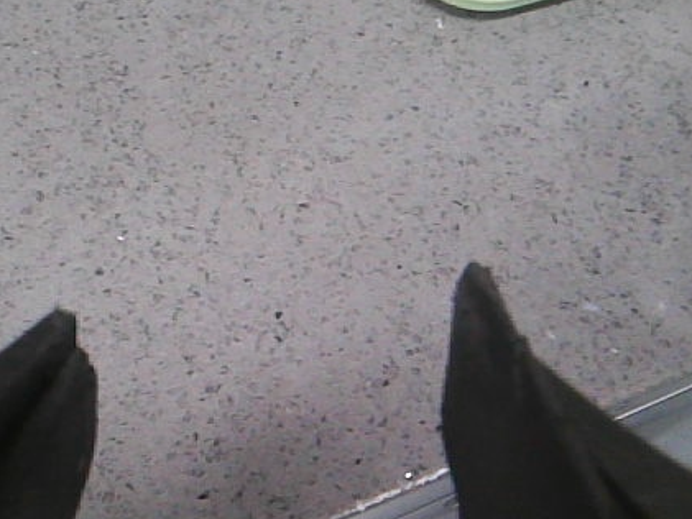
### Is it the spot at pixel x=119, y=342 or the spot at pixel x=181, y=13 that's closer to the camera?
the spot at pixel x=119, y=342

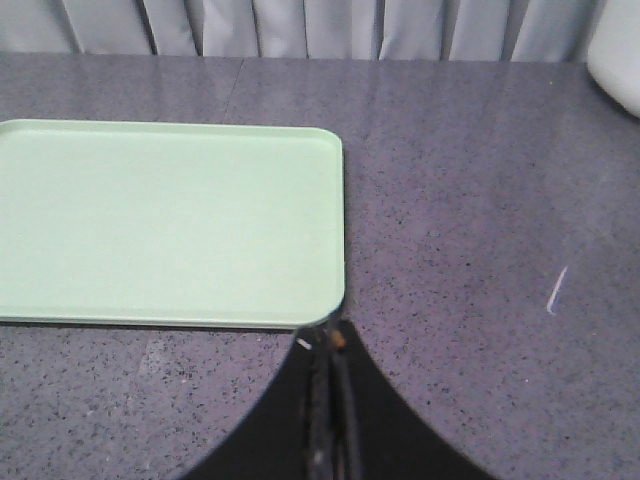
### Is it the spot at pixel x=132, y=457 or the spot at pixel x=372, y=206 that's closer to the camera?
the spot at pixel x=132, y=457

